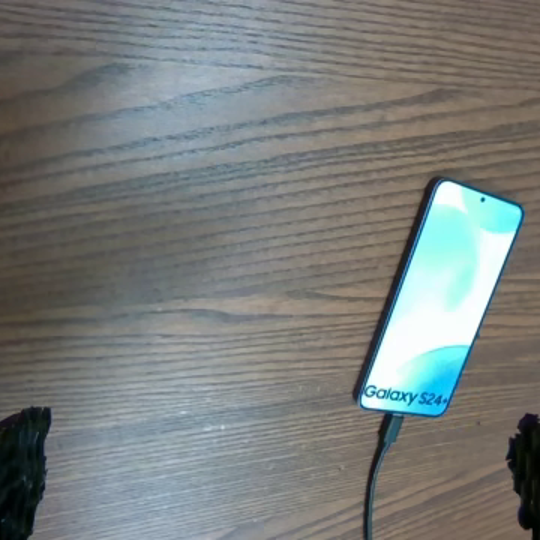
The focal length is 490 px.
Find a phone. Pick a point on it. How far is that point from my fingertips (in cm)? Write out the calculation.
Where the fingertips would meet: pixel (284, 443), depth ≈ 9.5 cm
Phone: pixel (470, 222), depth ≈ 30.8 cm
Forward = object depth − fingertip depth = 30.8 − 9.5 = 21.3 cm
Right of the fingertips ≈ 11.6 cm
Down from the fingertips ≈ -6.5 cm
Total distance = √(forward² + right² + down²) = √(21.3² + 11.6² + (-6.5)²) = 25.1 cm
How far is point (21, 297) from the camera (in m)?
0.239
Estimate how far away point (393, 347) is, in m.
0.316
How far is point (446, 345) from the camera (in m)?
0.330
